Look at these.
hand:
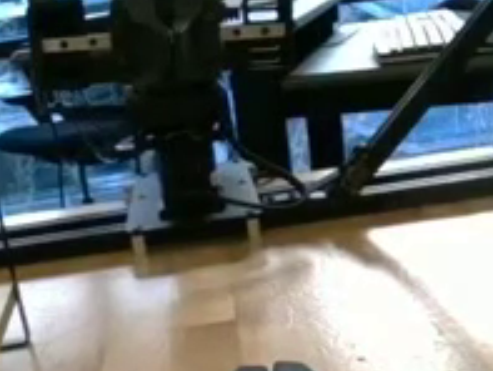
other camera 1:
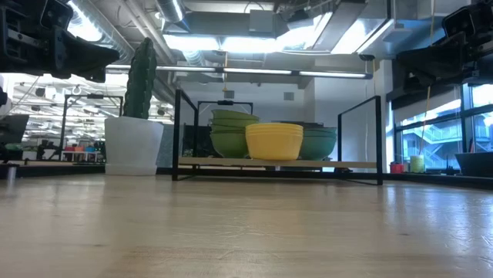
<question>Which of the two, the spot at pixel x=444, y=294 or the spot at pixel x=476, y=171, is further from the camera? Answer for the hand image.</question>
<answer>spot at pixel x=476, y=171</answer>
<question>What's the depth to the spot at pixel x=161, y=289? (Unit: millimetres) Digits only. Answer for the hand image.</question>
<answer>682</answer>
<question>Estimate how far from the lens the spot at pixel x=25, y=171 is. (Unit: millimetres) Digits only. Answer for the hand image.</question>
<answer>3046</answer>
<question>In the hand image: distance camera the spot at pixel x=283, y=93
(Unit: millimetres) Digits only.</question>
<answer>1195</answer>
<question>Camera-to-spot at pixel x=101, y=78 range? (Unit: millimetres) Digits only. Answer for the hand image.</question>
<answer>605</answer>
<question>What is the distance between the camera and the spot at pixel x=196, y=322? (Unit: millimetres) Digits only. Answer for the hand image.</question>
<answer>609</answer>
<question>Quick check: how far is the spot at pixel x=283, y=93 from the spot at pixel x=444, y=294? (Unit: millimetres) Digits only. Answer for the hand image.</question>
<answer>629</answer>
